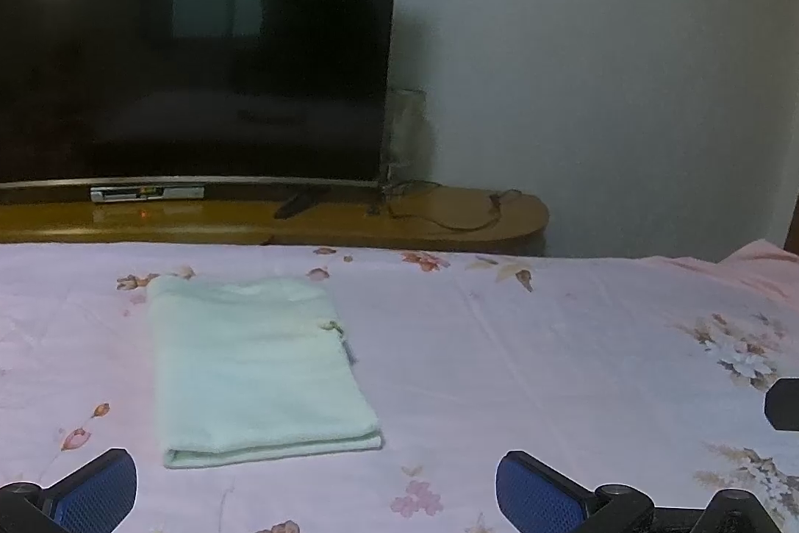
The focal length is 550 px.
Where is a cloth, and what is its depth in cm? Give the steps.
Location: (254, 377)
Edge pixels: (156, 374), (347, 354)
Size in the image = √((347 - 156)² + (374 - 354)²) = 192 px
Actual size ≈ 17.7 cm
Depth = focal length × actual size / size in the image = 550 × 17.7 / 192 = 50.7 cm
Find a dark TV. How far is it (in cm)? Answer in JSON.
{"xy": [201, 31], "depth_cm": 104.2}
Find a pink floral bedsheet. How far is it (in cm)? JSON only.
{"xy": [6, 364], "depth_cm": 50.1}
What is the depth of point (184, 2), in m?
1.00
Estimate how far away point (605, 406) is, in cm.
50.4
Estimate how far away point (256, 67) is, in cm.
108.9
